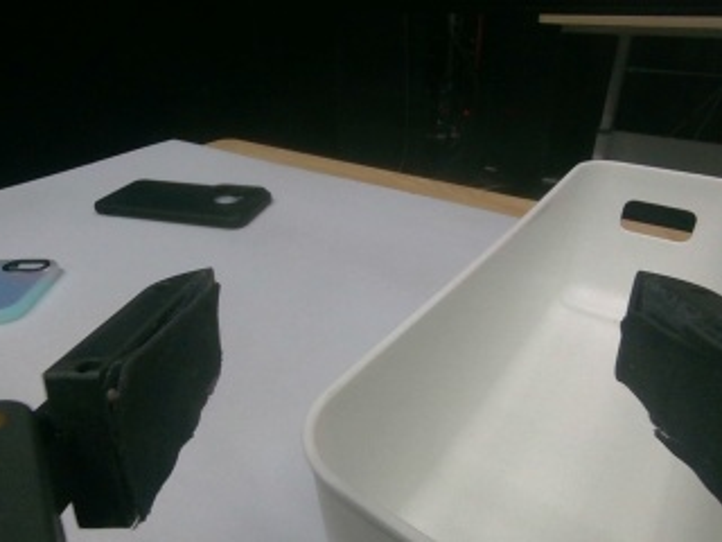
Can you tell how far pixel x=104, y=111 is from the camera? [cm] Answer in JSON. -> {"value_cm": 121.0}
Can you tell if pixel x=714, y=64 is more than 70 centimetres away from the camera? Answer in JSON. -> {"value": true}
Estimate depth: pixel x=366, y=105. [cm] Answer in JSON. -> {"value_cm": 154.2}
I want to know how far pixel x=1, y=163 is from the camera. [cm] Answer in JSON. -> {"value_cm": 102.7}
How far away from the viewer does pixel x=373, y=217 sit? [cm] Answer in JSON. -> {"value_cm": 46.3}
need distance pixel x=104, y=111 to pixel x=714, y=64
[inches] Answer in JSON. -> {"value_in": 68.9}
